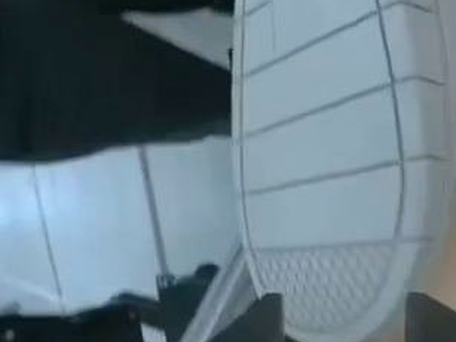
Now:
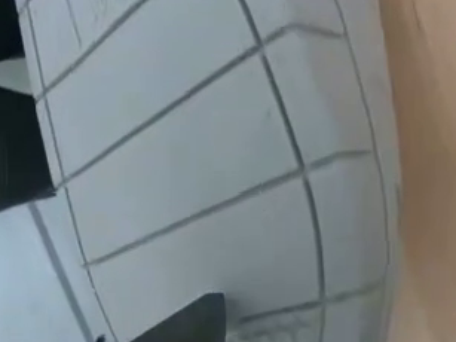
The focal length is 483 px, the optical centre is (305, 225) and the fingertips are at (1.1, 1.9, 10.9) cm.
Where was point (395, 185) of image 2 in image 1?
out of view
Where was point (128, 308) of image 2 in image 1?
[271, 226]
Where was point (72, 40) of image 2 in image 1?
[269, 48]
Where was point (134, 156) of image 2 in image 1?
[296, 132]
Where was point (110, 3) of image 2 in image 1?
[301, 33]
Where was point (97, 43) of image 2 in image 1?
[287, 56]
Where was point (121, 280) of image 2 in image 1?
[271, 207]
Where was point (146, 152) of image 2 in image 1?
[304, 131]
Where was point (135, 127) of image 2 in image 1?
[301, 113]
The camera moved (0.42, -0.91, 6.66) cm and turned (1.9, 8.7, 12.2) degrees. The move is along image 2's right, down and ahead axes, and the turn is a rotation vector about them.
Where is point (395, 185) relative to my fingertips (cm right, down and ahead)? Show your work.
Match in image 1: out of view, so can't triangulate
Depth by eye ≈ 9.5 cm
Right of the camera = (x - centre x) × depth / focal length = (395 - 305) × 9.5 / 483 = 1.8 cm
Down from the camera = (y - centre y) × depth / focal length = (185 - 225) × 9.5 / 483 = -0.8 cm
Offset = (right, down, depth) - fingertips = (1.8, -0.8, 9.5) - (1.1, 1.9, 10.9) = (0.7, -2.7, -1.4) cm
Between the fingers? no
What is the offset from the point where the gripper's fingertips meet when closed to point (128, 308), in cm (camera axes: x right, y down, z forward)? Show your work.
Match in image 1: (271, 226)
Lens distortion: small
With the camera's turn undone = (271, 226) rotated by (-1.9, -8.7, -12.2) degrees = (199, 257)
Parallax in x = 199 - 128 = 71 px
Pixels from centre = 199 - 305 = -106 px
Depth = (focal length × move right - pixels from centre × move ahead) / parallax = (483 × 0.42 - (-106) × 6.66) / 71 = (202.86 - (-705.96)) / 71 = 908.82 / 71 = 12.8 cm
Right of the camera = (x - centre x) × depth / focal length = (128 - 305) × 12.8 / 483 = -4.7 cm
Down from the camera = (y - centre y) × depth / focal length = (308 - 225) × 12.8 / 483 = 2.2 cm
Offset = (right, down, depth) - fingertips = (-4.7, 2.2, 12.8) - (1.1, 1.9, 10.9) = (-5.8, 0.3, 1.9) cm
Between the fingers? no
